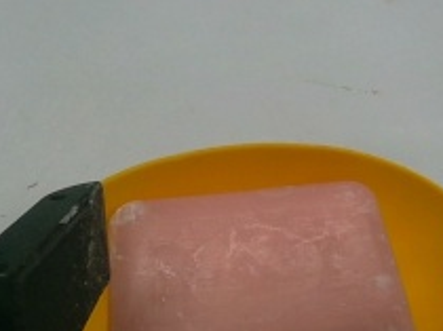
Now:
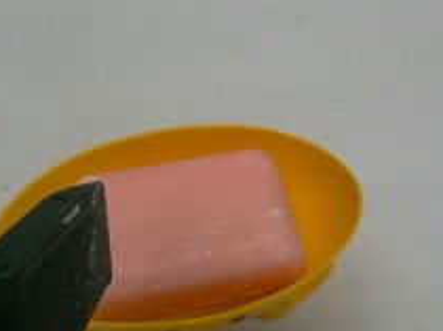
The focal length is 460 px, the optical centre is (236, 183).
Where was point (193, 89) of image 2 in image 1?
[259, 78]
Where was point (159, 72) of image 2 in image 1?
[220, 54]
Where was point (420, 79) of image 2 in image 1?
out of view
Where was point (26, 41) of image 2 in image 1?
[67, 4]
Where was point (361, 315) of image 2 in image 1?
out of view
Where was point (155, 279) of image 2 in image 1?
out of view
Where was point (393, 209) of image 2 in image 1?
out of view
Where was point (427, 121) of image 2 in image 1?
out of view
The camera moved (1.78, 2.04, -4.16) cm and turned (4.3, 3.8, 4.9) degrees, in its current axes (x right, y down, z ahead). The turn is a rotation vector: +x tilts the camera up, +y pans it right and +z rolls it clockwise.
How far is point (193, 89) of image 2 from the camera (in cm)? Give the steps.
In image 1: (259, 78)
Lens distortion: small
With the camera's turn undone = (259, 78) rotated by (-4.3, -3.8, -4.9) degrees = (221, 114)
Parallax in x = 221 - 193 = 28 px
Pixels from centre = 221 - 236 = -15 px
Depth = (focal length * move right - pixels from centre * move ahead) / parallax = (460 * 1.78 - (-15) * (-4.16)) / 28 = (818.8 - 62.4) / 28 = 756.4 / 28 = 27.0 cm
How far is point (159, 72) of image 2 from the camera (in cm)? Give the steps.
In image 1: (220, 54)
Lens distortion: small
With the camera's turn undone = (220, 54) rotated by (-4.3, -3.8, -4.9) degrees = (181, 93)
Parallax in x = 181 - 159 = 22 px
Pixels from centre = 181 - 236 = -55 px
Depth = (focal length * move right - pixels from centre * move ahead) / parallax = (460 * 1.78 - (-55) * (-4.16)) / 22 = (818.8 - 228.8) / 22 = 590 / 22 = 26.8 cm
